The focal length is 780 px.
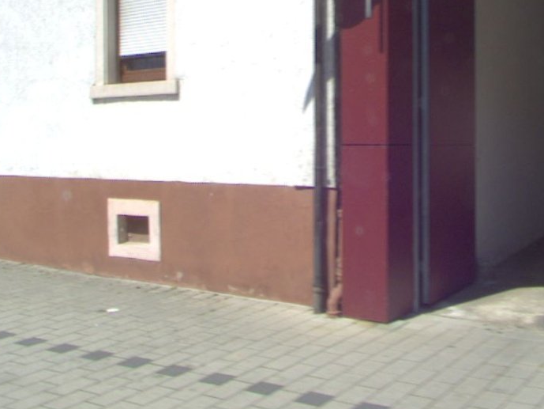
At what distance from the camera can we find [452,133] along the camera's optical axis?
7030 mm

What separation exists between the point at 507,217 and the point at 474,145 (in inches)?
71.0

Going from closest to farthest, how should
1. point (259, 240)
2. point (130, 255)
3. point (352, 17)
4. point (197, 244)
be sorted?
1. point (352, 17)
2. point (259, 240)
3. point (197, 244)
4. point (130, 255)

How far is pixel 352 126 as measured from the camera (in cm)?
625

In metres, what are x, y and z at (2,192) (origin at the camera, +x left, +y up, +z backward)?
(3.23, 0.15, -9.52)

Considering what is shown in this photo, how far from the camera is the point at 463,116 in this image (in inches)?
287

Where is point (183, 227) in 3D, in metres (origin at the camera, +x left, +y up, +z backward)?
(0.86, -0.21, -7.65)

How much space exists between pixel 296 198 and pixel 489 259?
2482 mm

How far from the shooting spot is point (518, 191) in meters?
9.43

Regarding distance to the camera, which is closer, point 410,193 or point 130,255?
point 410,193

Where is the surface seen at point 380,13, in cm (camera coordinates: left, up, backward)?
(-86, 145, -601)

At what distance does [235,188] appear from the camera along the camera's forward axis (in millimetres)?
7192

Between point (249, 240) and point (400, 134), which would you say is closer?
point (400, 134)

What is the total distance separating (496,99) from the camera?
8.57m

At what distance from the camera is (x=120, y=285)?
7.92m

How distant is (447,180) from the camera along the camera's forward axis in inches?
272

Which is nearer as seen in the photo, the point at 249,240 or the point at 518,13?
the point at 249,240

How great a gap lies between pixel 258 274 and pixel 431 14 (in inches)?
106

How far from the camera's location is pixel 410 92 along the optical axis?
6.37 m

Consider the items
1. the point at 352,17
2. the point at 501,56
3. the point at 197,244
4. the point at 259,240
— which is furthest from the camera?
the point at 501,56

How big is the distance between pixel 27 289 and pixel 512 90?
585 centimetres

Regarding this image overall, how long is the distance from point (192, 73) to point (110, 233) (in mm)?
1917

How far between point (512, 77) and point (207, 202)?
4.14 metres
